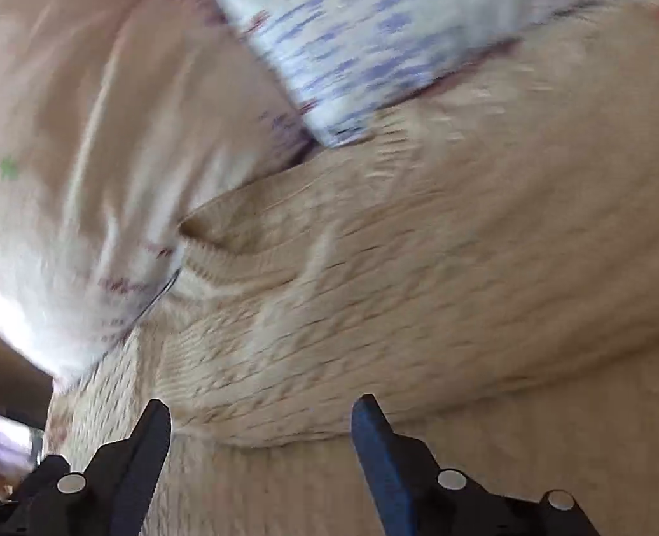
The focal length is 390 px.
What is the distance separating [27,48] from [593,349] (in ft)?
1.18

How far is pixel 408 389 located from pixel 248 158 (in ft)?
0.64

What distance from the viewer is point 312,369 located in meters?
0.19

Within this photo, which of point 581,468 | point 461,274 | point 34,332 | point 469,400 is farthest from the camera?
point 34,332

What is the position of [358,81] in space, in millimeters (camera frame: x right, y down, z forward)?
(20, -109, 212)

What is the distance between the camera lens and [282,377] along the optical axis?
201 mm

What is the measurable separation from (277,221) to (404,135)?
10.7 cm

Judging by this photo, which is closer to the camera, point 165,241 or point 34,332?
point 165,241

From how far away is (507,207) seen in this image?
0.514 ft

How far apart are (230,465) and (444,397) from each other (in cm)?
12.6

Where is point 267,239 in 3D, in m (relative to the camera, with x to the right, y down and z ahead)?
(-0.043, -0.020, 0.271)

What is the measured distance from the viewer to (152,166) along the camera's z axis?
0.844 feet

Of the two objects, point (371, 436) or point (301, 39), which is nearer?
point (371, 436)

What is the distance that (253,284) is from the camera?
0.26m

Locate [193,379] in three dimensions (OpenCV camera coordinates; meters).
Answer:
(-0.093, 0.077, 0.253)

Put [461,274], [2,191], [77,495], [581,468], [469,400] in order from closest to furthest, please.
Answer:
[77,495] < [581,468] < [469,400] < [461,274] < [2,191]

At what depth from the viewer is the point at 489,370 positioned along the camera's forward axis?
0.13 m

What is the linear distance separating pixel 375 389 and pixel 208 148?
196 millimetres

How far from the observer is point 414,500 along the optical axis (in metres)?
0.07

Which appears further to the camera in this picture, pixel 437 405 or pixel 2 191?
pixel 2 191

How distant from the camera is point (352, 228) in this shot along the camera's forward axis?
0.722 ft

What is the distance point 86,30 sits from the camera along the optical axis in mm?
195

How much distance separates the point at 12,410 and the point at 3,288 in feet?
2.22
